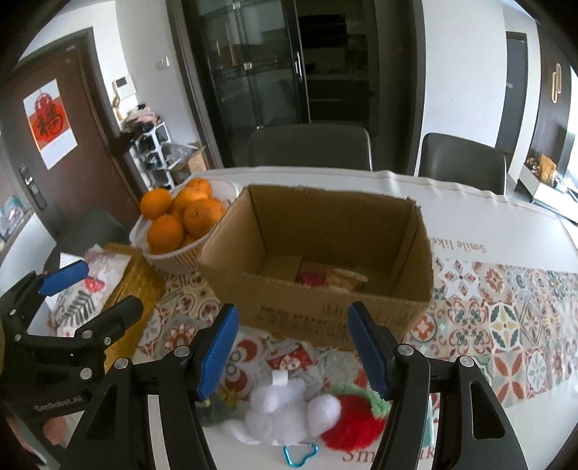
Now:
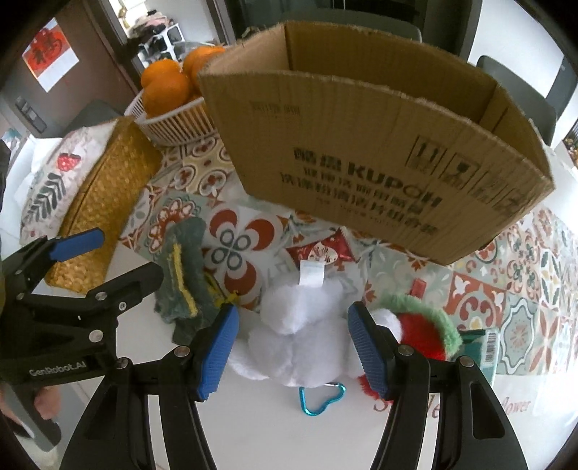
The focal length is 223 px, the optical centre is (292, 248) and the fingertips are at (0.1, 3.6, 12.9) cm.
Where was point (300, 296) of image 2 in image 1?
[273, 391]
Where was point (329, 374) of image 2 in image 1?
[298, 436]
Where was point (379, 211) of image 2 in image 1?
[321, 333]
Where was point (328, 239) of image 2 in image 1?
[293, 352]
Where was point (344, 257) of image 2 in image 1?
[305, 363]
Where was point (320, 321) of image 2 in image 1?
[288, 404]
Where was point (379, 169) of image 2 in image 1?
[310, 316]
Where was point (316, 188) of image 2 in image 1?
[279, 323]
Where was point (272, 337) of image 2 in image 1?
[259, 416]
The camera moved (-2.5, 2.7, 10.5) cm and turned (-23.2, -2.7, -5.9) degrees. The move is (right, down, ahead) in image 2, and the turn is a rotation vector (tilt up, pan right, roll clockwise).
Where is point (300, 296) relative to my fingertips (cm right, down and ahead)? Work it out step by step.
Match in image 1: (273, 391)
Lens distortion: too large to triangulate
Depth by eye ≈ 14.0 cm
Right of the camera = (x - centre x) * depth / focal length = (300 - 292) * 14.0 / 223 = 0.5 cm
Down from the camera = (y - centre y) * depth / focal length = (296 - 248) * 14.0 / 223 = 3.0 cm
From the fingertips = (right, down, depth) - fingertips = (0.5, 3.0, 14.0) - (0.1, 3.6, 12.9) = (0.4, -0.6, 1.1) cm
Between the fingers? maybe
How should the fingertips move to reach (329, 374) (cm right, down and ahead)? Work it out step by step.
Match in image 1: (298, 436)
Lens distortion: too large to triangulate
Depth by eye ≈ 13.6 cm
Right of the camera ≈ 2.6 cm
Down from the camera ≈ 8.7 cm
From the fingertips = (right, down, depth) - fingertips = (2.6, 8.7, 13.6) - (0.1, 3.6, 12.9) = (2.5, 5.1, 0.7) cm
Between the fingers? no
